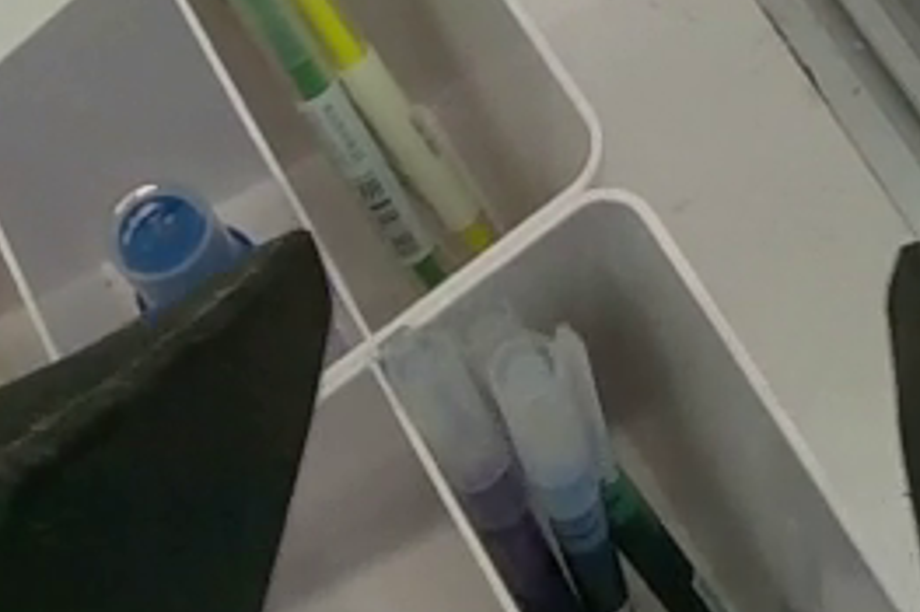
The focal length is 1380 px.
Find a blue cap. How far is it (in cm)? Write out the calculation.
Position in the image: (176, 243)
Edge pixels: (122, 267), (211, 211)
Size in the image = √((211 - 122)² + (267 - 211)²) = 105 px
Real size ≈ 1.6 cm
Depth = focal length × real size / size in the image = 1380 × 1.6 / 105 = 21.0 cm
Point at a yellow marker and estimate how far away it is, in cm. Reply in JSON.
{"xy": [407, 131], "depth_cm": 28.6}
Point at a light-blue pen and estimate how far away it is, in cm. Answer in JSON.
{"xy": [533, 400], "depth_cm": 22.0}
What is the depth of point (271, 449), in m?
0.13
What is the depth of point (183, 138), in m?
0.32
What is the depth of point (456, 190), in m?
0.30
